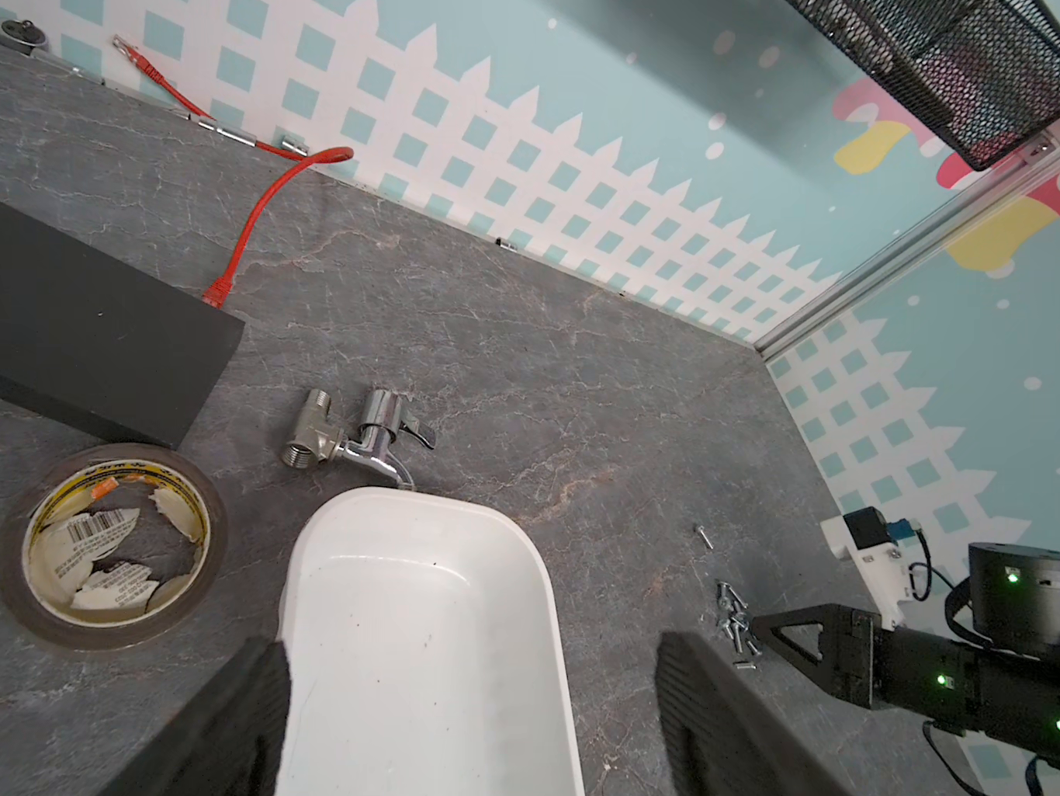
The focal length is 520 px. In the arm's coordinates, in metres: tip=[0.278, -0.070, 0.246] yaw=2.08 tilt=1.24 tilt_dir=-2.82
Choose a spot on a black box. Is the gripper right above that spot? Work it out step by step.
Black box: pixel (16, 311)
Going straight down, the gripper lands at: (231, 789)
Error right in the image ≈ -0.175 m
Error up in the image ≈ 0.191 m
Image right, in the arm's axes = (cos(yaw), sin(yaw)) = (cos(2.08), sin(2.08)) = (-0.487, 0.873)
Image up, in the arm's axes = (-sin(yaw), cos(yaw)) = (-0.873, -0.487)
Move = error right × image right + error up × image up = -0.175 × (-0.487, 0.873) + 0.191 × (-0.873, -0.487) = (-0.082, -0.246) m
Goal = tip + move = (0.278, -0.070) + (-0.082, -0.246) = (0.196, -0.316) m
Distance to move = √((-0.082)² + (-0.246)²) = 0.259 m
Lined up (within 0.02 m)? 0.259 ≥ 0.02, so no
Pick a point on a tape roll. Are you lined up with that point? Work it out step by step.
Tape roll: pixel (42, 599)
Going straight down, the gripper lands at: (231, 789)
Error right in the image ≈ -0.103 m
Error up in the image ≈ 0.059 m
Image right, in the arm's axes = (cos(yaw), sin(yaw)) = (cos(2.08), sin(2.08)) = (-0.487, 0.873)
Image up, in the arm's axes = (-sin(yaw), cos(yaw)) = (-0.873, -0.487)
Move = error right × image right + error up × image up = -0.103 × (-0.487, 0.873) + 0.059 × (-0.873, -0.487) = (-0.001, -0.119) m
Goal = tip + move = (0.278, -0.070) + (-0.001, -0.119) = (0.277, -0.189) m
Distance to move = √((-0.001)² + (-0.119)²) = 0.119 m
Lined up (within 0.02 m)? 0.119 ≥ 0.02, so no
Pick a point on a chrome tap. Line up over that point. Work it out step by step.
Chrome tap: pixel (316, 443)
Going straight down, the gripper lands at: (231, 789)
Error right in the image ≈ 0.002 m
Error up in the image ≈ 0.170 m
Image right, in the arm's axes = (cos(yaw), sin(yaw)) = (cos(2.08), sin(2.08)) = (-0.487, 0.873)
Image up, in the arm's axes = (-sin(yaw), cos(yaw)) = (-0.873, -0.487)
Move = error right × image right + error up × image up = 0.002 × (-0.487, 0.873) + 0.170 × (-0.873, -0.487) = (-0.149, -0.081) m
Goal = tip + move = (0.278, -0.070) + (-0.149, -0.081) = (0.129, -0.151) m
Distance to move = √((-0.149)² + (-0.081)²) = 0.170 m
Lined up already (within 0.02 m)? 0.170 ≥ 0.02, so no
